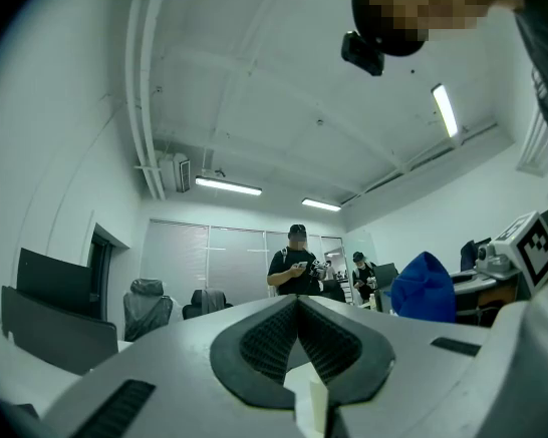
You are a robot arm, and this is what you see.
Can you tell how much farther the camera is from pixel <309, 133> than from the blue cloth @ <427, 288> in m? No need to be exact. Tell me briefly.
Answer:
Something like 2.4 meters.
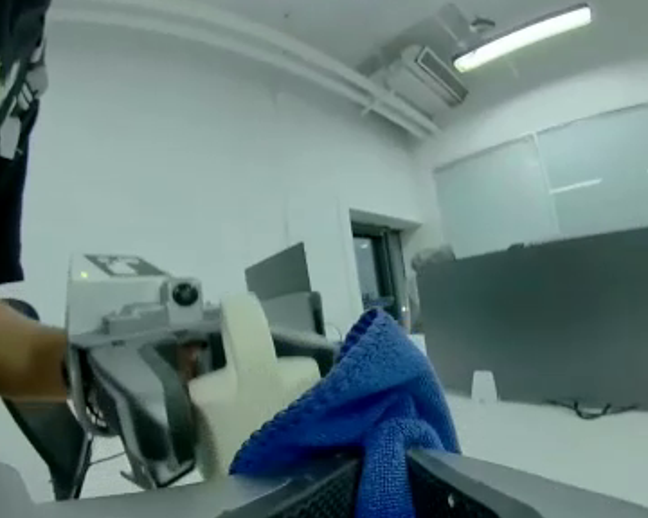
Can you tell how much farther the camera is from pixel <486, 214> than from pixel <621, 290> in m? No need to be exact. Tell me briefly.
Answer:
Something like 2.3 meters.
